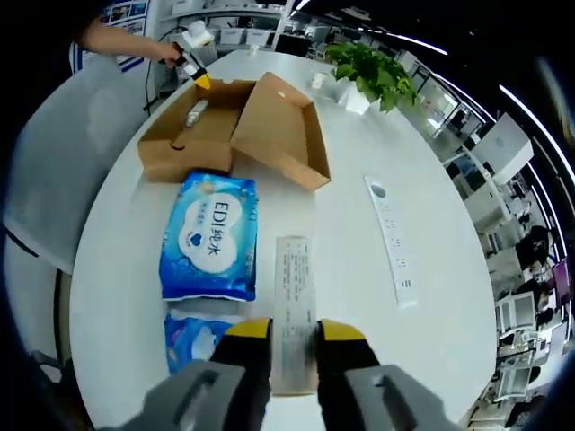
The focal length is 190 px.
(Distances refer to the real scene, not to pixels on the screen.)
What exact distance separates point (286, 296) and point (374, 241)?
25.7cm

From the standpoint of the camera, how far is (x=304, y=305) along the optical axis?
0.363 feet

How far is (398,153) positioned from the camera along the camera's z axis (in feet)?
1.791

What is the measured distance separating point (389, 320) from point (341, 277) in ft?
0.375

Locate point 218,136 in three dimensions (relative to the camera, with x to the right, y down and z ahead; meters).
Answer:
(-0.163, -0.202, 0.344)

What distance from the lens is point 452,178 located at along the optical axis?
2.642 metres

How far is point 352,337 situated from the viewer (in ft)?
0.275

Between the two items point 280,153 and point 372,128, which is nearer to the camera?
point 280,153

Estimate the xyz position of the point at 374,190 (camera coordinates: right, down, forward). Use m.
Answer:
(0.176, -0.090, 0.393)

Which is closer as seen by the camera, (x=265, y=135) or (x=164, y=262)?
(x=164, y=262)

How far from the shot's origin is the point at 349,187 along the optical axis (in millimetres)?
372

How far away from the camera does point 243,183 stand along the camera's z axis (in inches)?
10.17

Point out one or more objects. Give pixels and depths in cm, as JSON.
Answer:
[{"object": "paper strip", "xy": [295, 305], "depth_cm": 11.0}]

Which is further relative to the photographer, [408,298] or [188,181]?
[408,298]

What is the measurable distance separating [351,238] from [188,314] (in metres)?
0.266

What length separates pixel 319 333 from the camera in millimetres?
96

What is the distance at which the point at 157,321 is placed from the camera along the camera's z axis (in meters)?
0.170

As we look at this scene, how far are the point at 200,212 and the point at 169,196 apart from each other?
95 mm
